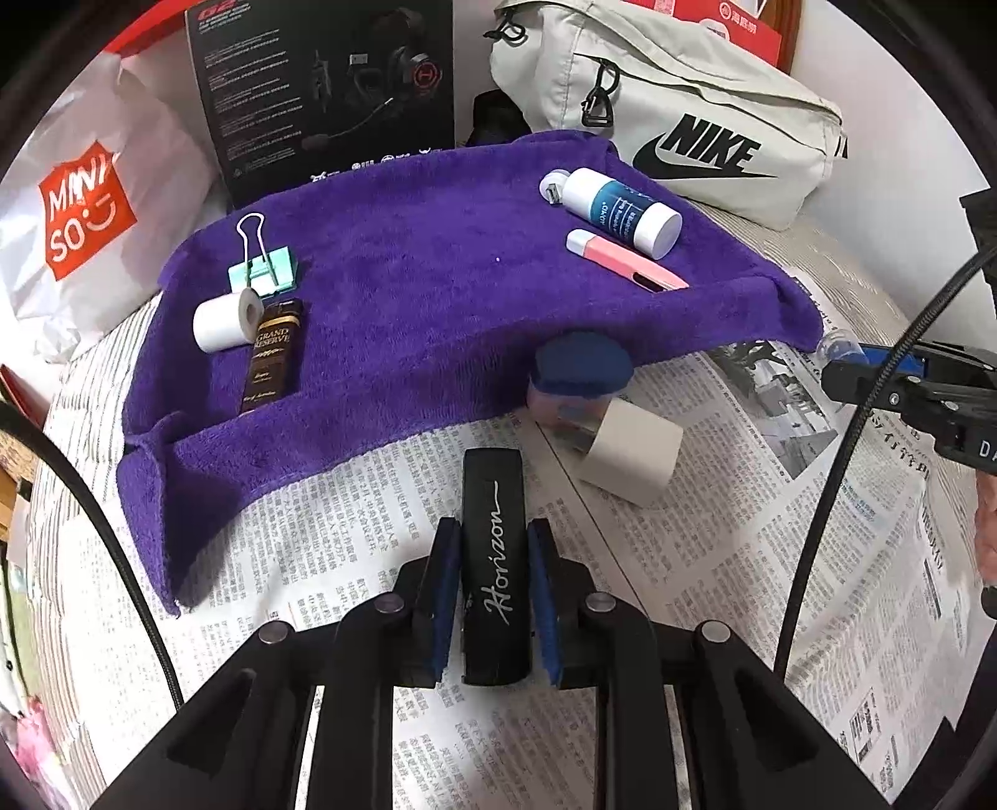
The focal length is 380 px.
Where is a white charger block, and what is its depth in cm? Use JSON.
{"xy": [631, 460], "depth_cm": 11.2}
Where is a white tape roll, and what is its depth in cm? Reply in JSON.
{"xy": [226, 321], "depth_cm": 14.6}
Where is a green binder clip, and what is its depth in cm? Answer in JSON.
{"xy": [271, 274], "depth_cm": 17.9}
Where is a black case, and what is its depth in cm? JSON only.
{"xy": [493, 555], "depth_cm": 11.2}
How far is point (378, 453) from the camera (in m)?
0.142
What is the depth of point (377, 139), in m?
0.245
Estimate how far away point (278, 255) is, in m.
0.179
